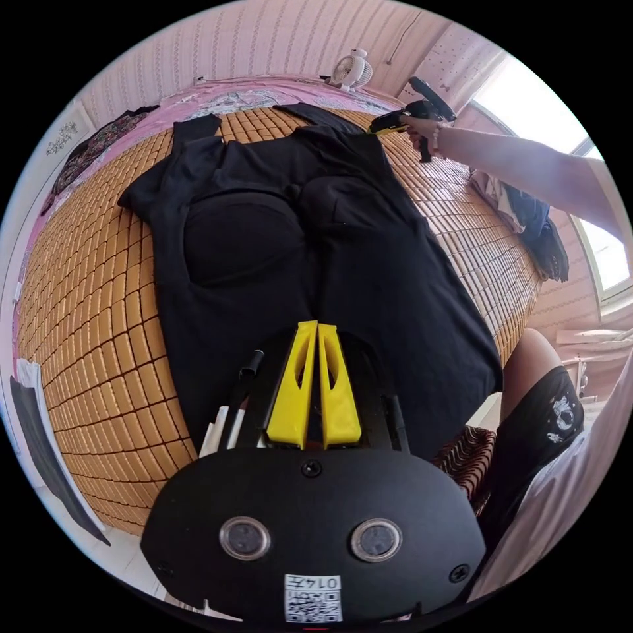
Of the spot at [423, 222] and the spot at [215, 382], the camera is closer to the spot at [215, 382].
The spot at [236, 343] lies at roughly 0.16 metres from the camera.
Seen from the camera, of the spot at [190, 304] and the spot at [390, 330] the further one is the spot at [390, 330].
In this image, the depth of the spot at [219, 237] is roughly 0.16 metres.
The distance from the camera to the spot at [188, 448] is 0.13 metres.
